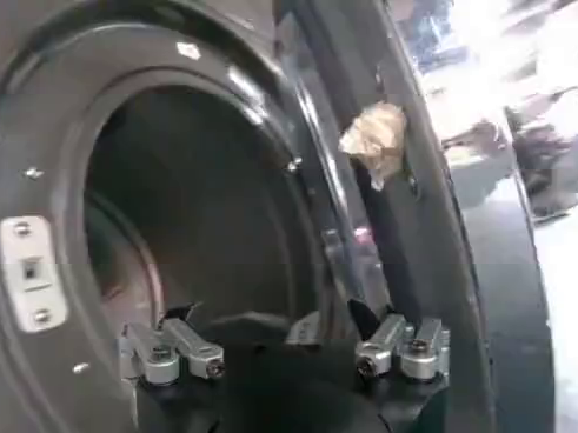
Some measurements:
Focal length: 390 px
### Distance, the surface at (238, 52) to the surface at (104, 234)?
About 26.3 in

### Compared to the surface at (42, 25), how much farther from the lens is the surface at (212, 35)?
About 8.1 in

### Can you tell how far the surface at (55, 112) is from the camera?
About 13.0 in

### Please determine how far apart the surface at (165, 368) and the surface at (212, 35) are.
About 19.4 in

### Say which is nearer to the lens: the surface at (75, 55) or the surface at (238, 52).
The surface at (75, 55)

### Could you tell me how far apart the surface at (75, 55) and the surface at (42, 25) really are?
About 1.6 in

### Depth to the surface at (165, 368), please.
About 5.3 in

